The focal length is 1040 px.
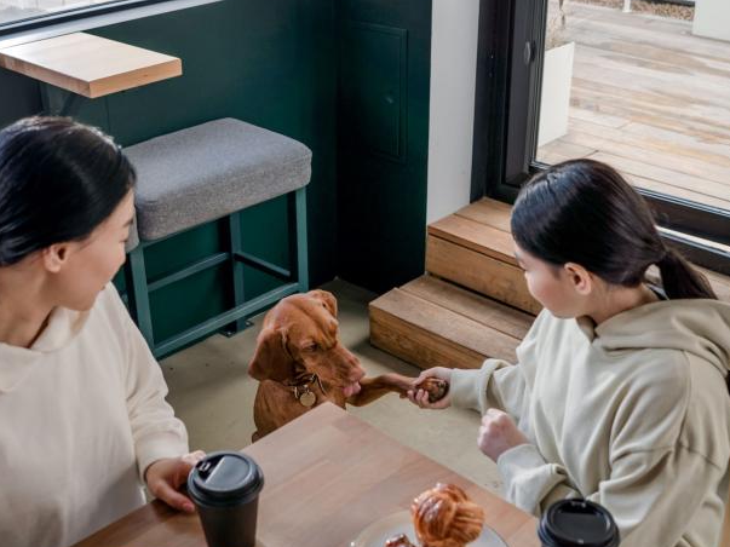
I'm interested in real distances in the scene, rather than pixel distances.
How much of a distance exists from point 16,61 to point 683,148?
104 inches

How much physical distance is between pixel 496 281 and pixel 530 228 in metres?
1.88

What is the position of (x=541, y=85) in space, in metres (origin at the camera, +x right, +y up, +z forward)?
(0.59, 0.63, 3.55)

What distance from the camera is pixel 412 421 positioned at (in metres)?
3.01

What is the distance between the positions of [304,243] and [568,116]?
1.62 metres

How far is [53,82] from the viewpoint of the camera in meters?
2.54

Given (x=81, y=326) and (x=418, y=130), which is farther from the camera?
(x=418, y=130)

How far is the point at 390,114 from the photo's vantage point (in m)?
3.48

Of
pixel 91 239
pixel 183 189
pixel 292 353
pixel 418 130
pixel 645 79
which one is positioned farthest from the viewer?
pixel 645 79

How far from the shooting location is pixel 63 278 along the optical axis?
132 centimetres

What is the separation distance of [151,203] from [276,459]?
52.9 inches

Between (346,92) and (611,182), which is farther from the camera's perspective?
(346,92)

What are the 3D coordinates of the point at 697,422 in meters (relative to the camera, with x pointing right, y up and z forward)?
(0.45, -0.20, 1.44)

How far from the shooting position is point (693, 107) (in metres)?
4.44

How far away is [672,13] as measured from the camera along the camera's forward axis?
155 inches

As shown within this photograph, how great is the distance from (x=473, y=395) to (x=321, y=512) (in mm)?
522

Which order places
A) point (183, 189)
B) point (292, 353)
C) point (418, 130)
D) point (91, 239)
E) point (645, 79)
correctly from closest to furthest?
point (91, 239)
point (292, 353)
point (183, 189)
point (418, 130)
point (645, 79)

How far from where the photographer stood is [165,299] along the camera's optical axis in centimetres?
337

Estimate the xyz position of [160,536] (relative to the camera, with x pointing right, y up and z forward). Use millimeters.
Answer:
(-267, -344, 1334)

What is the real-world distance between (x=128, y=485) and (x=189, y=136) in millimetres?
1771

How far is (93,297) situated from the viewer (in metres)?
1.35

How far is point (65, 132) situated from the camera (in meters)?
1.25

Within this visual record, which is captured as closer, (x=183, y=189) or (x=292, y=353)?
(x=292, y=353)
